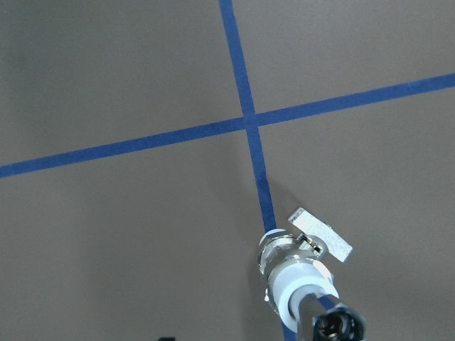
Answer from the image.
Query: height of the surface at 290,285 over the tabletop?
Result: Relative to the tabletop, the height of the surface at 290,285 is 0.09 meters.
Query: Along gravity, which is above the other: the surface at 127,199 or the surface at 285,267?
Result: The one that's higher is the surface at 285,267.
